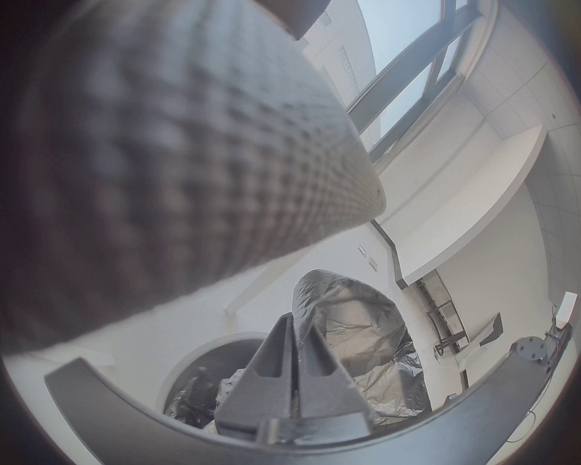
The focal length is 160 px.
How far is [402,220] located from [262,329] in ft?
9.095

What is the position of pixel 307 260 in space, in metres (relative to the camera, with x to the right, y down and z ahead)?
(0.080, 0.129, 0.724)

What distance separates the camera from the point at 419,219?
2.107 meters

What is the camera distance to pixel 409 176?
2.025 m

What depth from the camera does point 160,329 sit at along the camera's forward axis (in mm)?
249

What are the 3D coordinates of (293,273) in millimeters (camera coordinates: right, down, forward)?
(15, 165, 630)

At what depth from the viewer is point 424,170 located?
186.4cm

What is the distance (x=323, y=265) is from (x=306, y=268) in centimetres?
12.1

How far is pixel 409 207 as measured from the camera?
216.1cm

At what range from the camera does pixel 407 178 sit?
6.753ft

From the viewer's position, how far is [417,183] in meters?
1.984

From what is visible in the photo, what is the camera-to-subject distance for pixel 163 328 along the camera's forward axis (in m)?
0.256

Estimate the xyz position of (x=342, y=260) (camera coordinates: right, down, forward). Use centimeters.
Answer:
(31.2, 16.5, 89.5)

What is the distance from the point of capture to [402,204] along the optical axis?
2.219 metres
